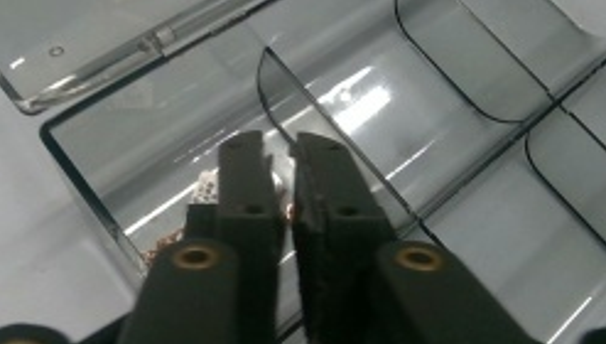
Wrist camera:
Tell me by how much the point at (582, 101) is farther from the camera than the point at (143, 190). (in inches) Digits only. 2.1
Is the point at (398, 3) nearer than 5 inches to the camera or not? no
The point at (398, 3) is how far from the point at (23, 246) in inches? Digits only. 5.5
If I'm looking through this camera, how far away is the point at (548, 18) in inches? Digits only. 8.0
Is the point at (371, 219) nearer the camera than the point at (553, 94), or is it the reverse? point at (371, 219)
